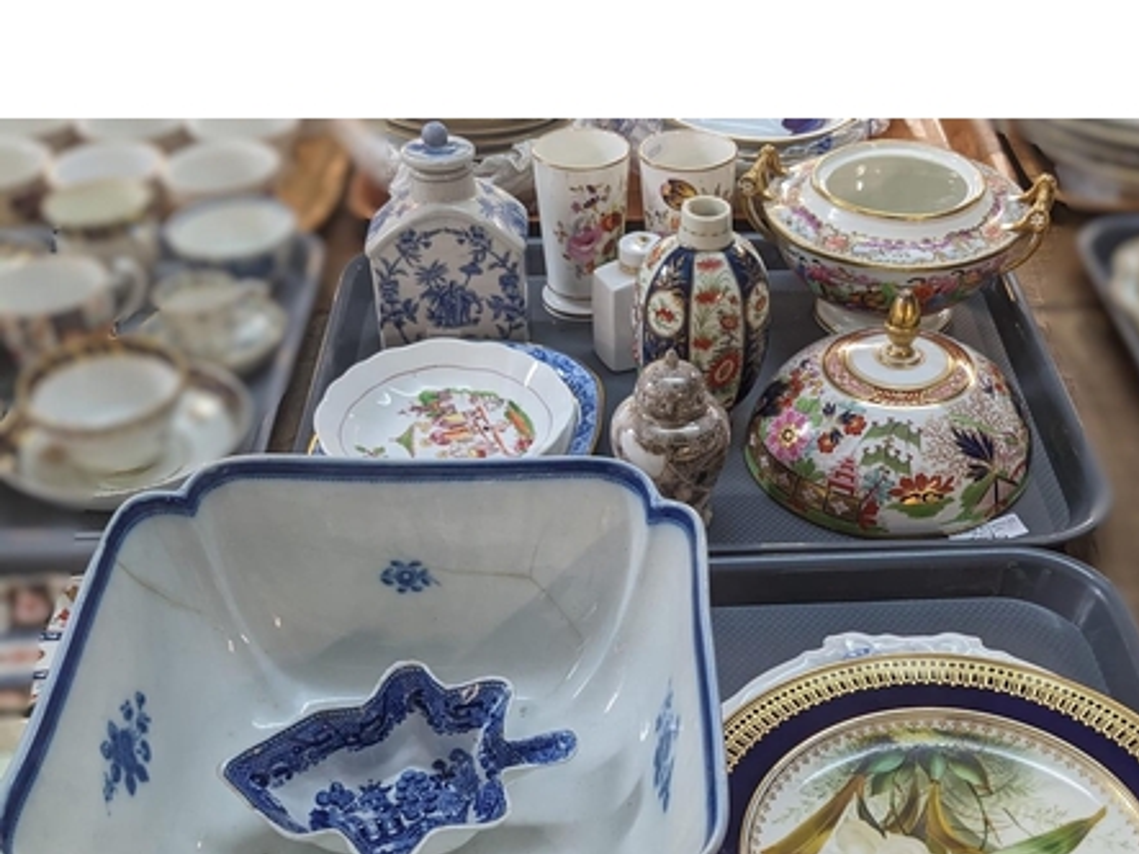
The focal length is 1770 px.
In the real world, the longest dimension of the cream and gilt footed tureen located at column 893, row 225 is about 157 mm.
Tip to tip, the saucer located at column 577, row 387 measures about 159 mm.
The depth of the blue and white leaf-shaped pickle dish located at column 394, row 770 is 804 mm.
